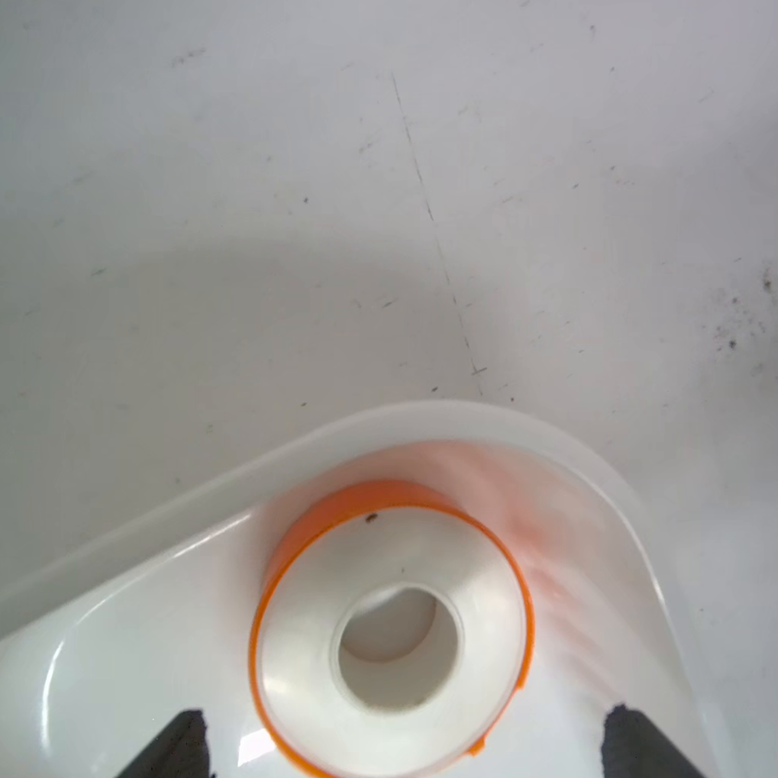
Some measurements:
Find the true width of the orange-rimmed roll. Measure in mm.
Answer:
about 71 mm
